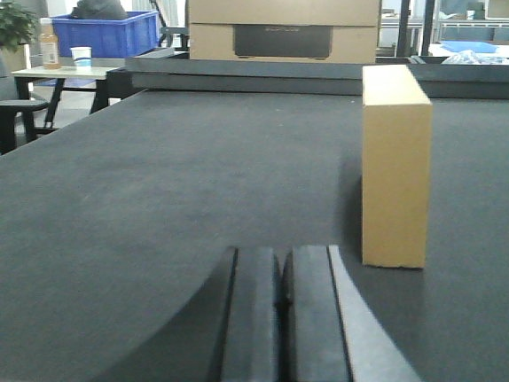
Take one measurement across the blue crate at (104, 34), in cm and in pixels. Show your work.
True size ≈ 14.2 cm
Opposite edges: (104, 21), (106, 57)
Apparent size = √((106 − 104)² + (57 − 21)²) = 36 px
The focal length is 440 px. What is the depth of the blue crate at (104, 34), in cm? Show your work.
Distance from the camera = focal length × true size ÷ apparent size = 440 × 14.2 ÷ 36 = 173.6 cm
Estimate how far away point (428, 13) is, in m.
2.006
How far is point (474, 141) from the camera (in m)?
0.751
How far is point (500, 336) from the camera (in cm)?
31.9
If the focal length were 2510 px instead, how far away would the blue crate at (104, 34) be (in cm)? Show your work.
Distance from the camera = focal length × true size ÷ apparent size = 2510 × 14.2 ÷ 36 = 990.1 cm
